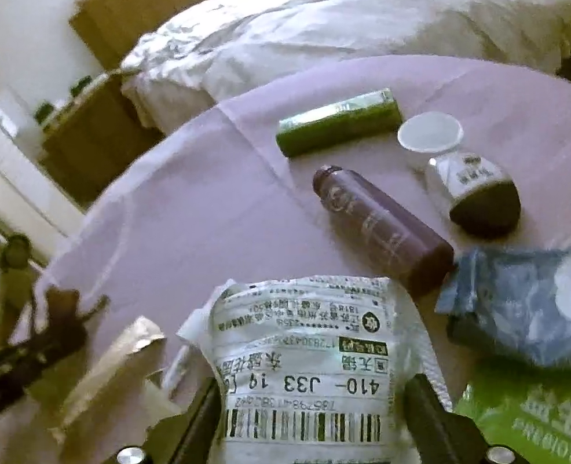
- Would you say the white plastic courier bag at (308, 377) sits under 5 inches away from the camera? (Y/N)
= Y
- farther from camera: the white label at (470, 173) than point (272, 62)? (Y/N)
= N
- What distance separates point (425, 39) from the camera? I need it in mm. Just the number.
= 448
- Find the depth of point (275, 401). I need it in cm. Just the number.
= 9
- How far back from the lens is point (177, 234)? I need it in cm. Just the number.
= 24
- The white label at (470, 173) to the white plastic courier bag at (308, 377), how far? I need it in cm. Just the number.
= 12
